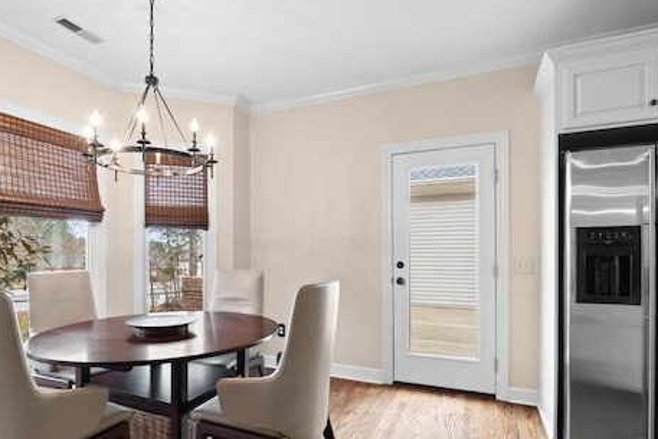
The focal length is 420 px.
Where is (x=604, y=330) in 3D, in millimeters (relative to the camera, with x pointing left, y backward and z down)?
(-1504, -2436, 624)

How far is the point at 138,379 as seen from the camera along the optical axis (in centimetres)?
216

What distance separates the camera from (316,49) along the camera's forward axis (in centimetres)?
318

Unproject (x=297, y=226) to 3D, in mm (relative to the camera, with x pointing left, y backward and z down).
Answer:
(321, -4020, 79)

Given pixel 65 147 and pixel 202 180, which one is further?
pixel 202 180

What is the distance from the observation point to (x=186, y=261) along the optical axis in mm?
3789

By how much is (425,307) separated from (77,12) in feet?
10.8

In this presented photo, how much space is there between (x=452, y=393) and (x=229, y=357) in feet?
6.21

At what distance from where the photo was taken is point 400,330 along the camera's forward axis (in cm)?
359

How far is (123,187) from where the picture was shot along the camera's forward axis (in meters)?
3.49

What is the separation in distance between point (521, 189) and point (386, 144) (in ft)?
3.68

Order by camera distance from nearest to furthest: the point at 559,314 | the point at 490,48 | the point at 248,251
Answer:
the point at 559,314 → the point at 490,48 → the point at 248,251

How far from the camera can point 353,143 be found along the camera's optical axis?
153 inches

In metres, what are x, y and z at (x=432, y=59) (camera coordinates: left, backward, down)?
(-0.78, -3.43, -1.22)

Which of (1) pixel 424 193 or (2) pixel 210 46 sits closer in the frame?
(2) pixel 210 46

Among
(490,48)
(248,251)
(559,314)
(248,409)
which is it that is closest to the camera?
(248,409)

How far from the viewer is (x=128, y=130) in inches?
140

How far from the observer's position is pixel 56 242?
298cm

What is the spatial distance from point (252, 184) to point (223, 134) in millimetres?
569

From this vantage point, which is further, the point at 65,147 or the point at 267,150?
the point at 267,150

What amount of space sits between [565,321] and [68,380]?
287 centimetres

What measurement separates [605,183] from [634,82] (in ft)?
1.91

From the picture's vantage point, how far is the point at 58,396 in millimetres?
1324
